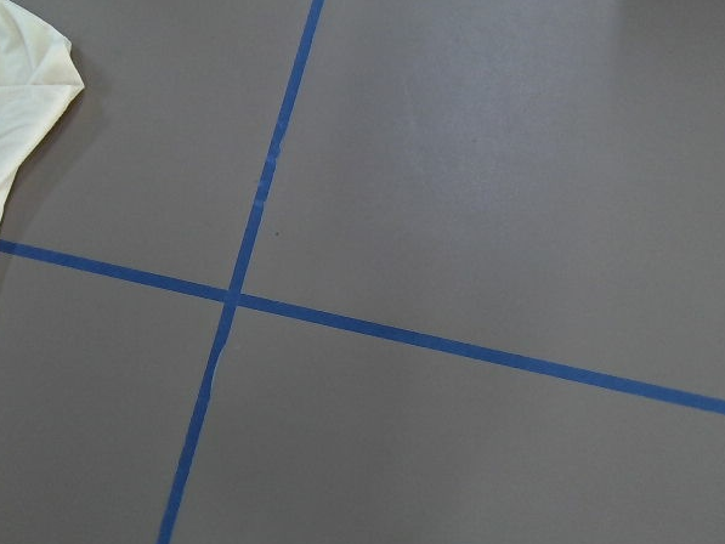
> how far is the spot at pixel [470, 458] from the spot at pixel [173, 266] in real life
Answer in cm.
Approximately 26.7 cm
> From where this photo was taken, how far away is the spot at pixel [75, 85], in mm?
Approximately 460 mm
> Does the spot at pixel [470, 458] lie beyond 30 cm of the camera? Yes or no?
Yes
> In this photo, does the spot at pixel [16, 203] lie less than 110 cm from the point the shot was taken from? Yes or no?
Yes
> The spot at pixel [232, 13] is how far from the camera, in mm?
Approximately 484 mm
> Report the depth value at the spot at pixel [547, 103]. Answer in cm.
Approximately 45.4 cm
